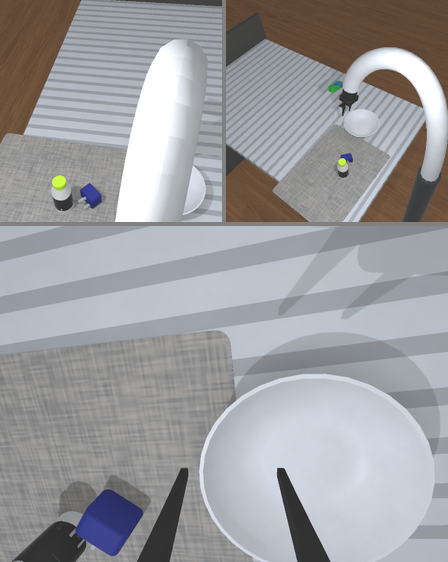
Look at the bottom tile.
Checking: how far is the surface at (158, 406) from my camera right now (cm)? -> 22.9 cm from the camera.
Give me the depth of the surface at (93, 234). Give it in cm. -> Somewhere near 20.1 cm.
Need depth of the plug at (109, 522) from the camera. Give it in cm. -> About 22.9 cm from the camera.
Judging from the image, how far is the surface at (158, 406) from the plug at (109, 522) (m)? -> Close to 0.113 m.
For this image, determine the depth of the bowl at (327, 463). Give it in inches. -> About 8.4 in from the camera.
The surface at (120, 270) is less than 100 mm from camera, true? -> no
